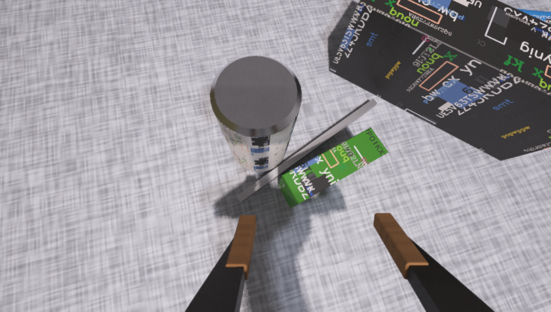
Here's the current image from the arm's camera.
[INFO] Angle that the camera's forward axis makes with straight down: 16 degrees
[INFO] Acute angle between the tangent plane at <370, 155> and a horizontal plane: 0 degrees
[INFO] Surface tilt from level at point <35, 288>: 0 degrees
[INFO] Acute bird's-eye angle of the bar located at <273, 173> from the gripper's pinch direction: 36 degrees
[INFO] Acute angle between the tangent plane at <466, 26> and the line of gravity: 90 degrees
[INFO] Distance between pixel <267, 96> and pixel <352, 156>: 102 millimetres
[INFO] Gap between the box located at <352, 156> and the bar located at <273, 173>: 9 millimetres
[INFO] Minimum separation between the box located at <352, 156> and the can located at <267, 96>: 20 millimetres
